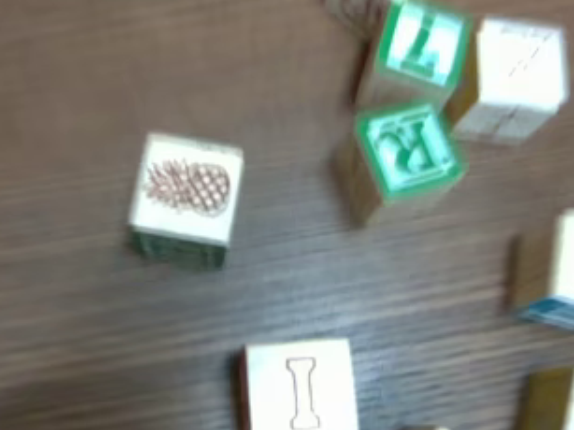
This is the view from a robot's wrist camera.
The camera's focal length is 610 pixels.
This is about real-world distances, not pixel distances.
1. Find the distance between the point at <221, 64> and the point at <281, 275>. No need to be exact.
Roughly 9 centimetres
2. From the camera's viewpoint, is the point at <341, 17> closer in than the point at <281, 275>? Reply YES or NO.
NO
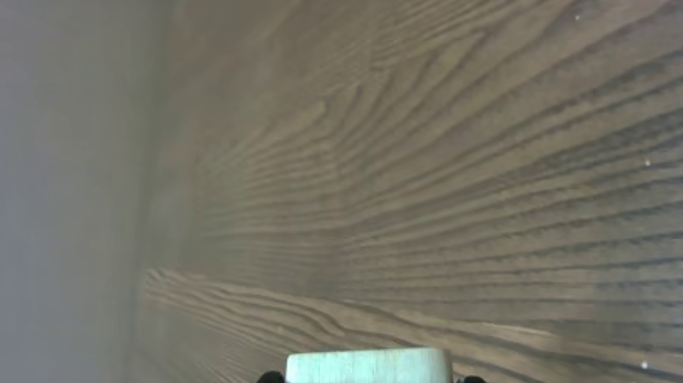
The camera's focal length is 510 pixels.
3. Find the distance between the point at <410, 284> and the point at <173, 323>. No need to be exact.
Roughly 38 centimetres
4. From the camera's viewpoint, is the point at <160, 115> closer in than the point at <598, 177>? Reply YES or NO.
NO
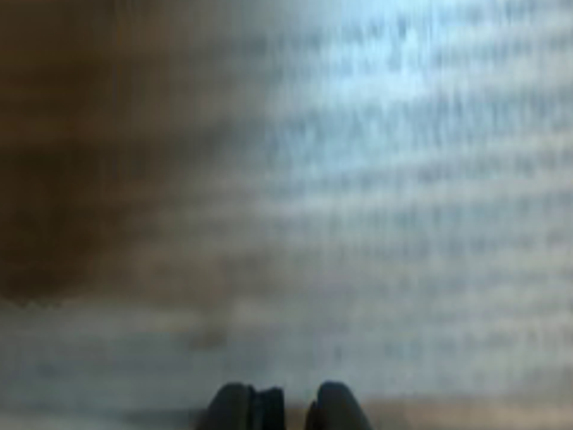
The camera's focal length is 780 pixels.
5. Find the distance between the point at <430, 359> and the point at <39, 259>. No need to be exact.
Roughly 6 centimetres
